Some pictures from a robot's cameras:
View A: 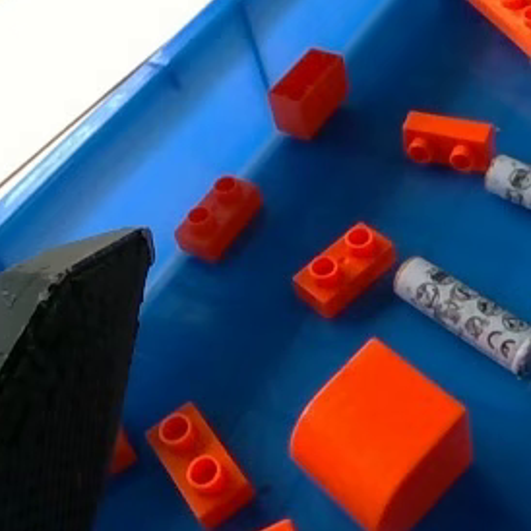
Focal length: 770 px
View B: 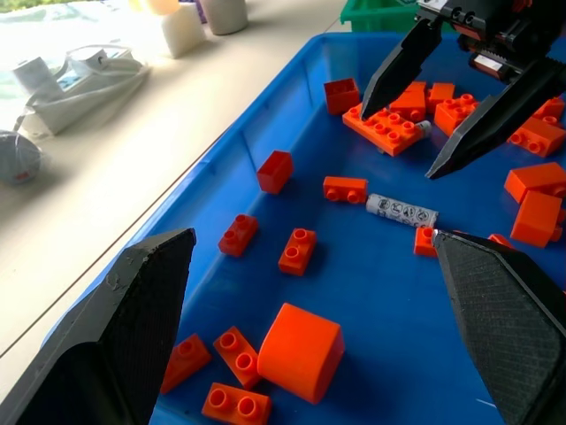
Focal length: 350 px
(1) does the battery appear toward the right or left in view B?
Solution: Right.
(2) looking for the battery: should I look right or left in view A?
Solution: Right.
